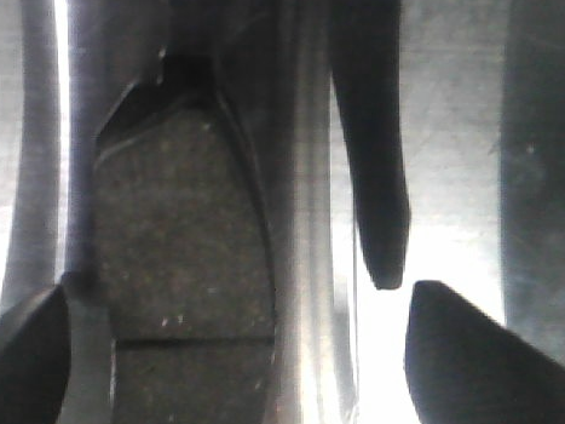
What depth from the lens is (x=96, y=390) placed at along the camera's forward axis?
15.4cm

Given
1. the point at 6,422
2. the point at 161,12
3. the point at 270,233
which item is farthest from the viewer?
the point at 270,233

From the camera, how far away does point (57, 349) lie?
4.37 inches

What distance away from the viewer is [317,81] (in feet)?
0.415

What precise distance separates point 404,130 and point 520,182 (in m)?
0.031

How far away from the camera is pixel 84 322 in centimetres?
14.6

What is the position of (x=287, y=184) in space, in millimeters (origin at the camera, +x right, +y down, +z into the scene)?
(1, -6, 135)

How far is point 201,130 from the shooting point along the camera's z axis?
0.356ft

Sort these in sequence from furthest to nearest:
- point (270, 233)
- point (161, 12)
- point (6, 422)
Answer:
point (270, 233)
point (161, 12)
point (6, 422)

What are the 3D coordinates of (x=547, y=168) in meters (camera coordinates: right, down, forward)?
(0.060, -0.010, 0.141)

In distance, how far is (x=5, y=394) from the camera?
0.089m

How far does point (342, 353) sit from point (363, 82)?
0.069 metres

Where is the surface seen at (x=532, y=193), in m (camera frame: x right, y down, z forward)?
(0.058, -0.005, 0.143)

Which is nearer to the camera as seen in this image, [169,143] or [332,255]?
[169,143]

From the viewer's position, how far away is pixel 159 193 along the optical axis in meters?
0.112

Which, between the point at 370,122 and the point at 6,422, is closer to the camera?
the point at 6,422

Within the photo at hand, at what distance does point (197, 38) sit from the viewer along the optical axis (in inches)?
4.71

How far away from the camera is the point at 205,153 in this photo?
0.110 m

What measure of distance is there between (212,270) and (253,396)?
0.102ft

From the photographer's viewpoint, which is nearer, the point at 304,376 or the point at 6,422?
the point at 6,422

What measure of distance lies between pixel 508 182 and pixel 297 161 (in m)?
0.049

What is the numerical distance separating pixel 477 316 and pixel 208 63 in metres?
0.070
